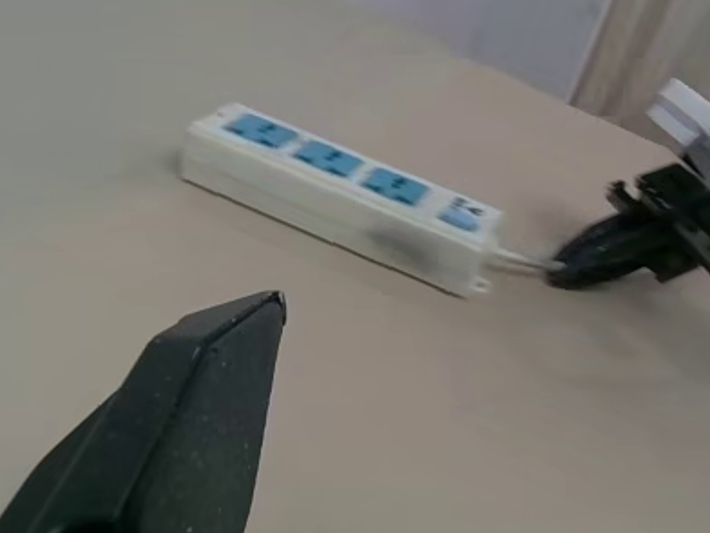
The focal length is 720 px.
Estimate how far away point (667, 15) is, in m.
1.35
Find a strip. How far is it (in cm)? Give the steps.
Position in the image: (339, 180)
Endpoints: (187, 131), (488, 257)
Size in the image = √((488 - 187)² + (257 - 131)²) = 326 px
Physical size ≈ 17.9 cm
Depth = focal length · physical size / size in the image = 720 · 17.9 / 326 = 39.5 cm
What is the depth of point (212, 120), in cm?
40.3
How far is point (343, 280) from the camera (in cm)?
37.3
